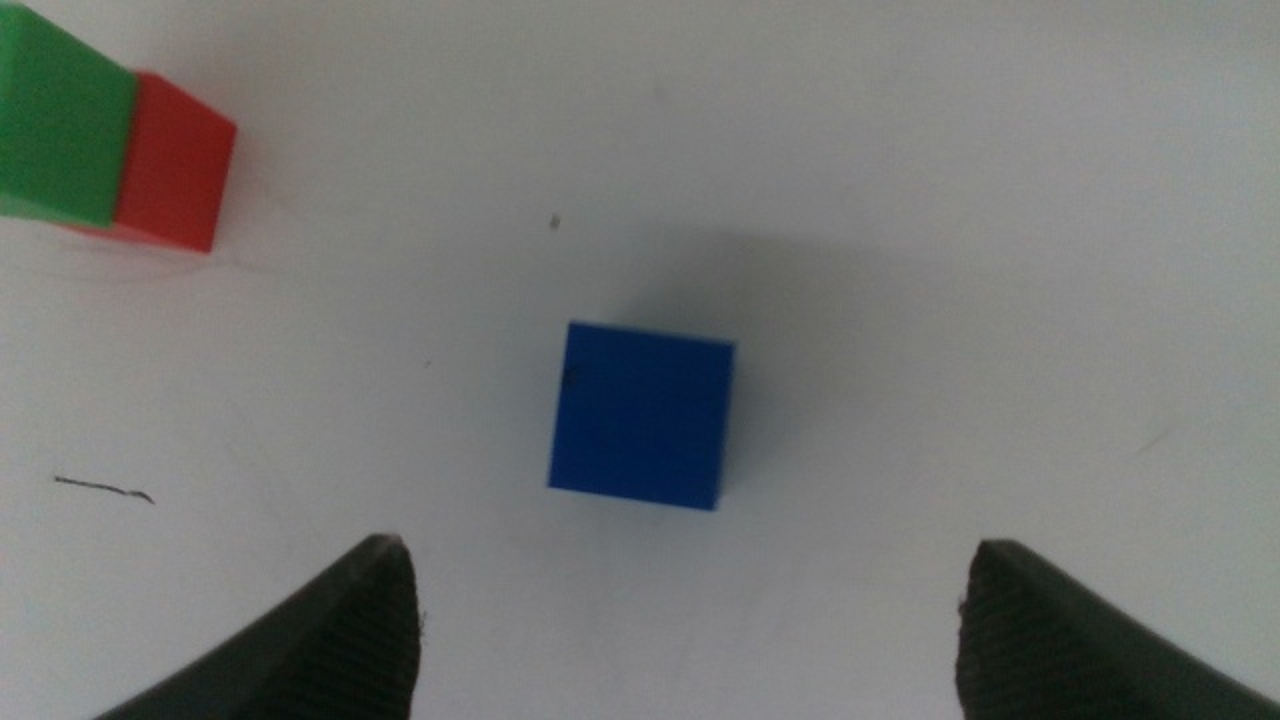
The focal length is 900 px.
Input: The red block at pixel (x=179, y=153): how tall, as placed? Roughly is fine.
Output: about 5 centimeters
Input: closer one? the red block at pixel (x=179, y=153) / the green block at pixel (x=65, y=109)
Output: the green block
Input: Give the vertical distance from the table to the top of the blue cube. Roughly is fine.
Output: about 6 centimeters
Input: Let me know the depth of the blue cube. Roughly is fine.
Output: about 25 centimeters
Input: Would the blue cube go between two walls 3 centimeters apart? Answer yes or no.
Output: no
